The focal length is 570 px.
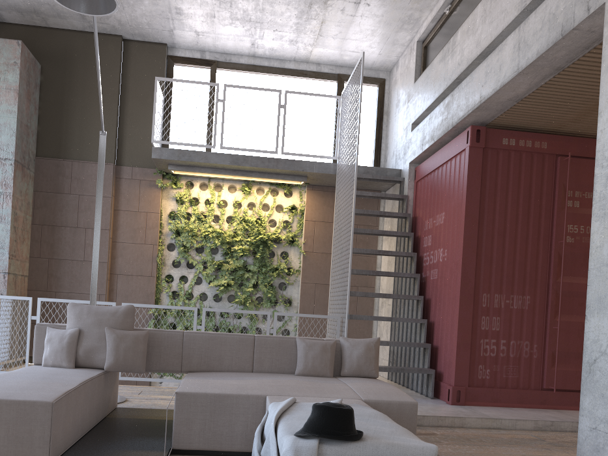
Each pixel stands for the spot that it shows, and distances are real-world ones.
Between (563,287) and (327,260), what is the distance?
3.80 metres

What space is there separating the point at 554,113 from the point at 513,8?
4.09ft

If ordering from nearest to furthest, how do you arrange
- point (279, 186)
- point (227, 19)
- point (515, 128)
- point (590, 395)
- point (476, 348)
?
point (590, 395) → point (476, 348) → point (515, 128) → point (227, 19) → point (279, 186)

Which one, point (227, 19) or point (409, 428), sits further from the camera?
point (227, 19)

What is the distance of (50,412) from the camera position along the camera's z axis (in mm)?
3127

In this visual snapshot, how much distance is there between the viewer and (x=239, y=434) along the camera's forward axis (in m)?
3.70

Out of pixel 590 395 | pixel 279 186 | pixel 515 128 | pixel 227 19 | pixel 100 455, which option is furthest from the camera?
pixel 279 186

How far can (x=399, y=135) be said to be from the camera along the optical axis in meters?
9.09

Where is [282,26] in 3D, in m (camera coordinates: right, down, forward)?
(-0.31, -2.87, 8.76)

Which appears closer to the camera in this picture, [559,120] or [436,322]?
[559,120]

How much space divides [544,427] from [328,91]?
6.40 metres

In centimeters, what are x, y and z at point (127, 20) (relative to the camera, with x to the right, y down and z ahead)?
(-258, -299, 885)

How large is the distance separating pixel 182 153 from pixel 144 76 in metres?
1.79

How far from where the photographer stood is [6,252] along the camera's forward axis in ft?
25.7

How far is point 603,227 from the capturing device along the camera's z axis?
12.6 ft

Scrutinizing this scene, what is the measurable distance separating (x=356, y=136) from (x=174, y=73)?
378cm

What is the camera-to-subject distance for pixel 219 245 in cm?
914

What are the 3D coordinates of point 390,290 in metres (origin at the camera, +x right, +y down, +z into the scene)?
(1.32, 0.95, 8.71)

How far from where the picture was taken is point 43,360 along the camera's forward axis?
4.55m

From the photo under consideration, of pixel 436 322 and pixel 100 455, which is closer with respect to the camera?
pixel 100 455

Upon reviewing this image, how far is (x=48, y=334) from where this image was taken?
4626 mm

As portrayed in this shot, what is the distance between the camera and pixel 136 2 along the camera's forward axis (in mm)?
8338

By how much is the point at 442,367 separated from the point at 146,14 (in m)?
6.38
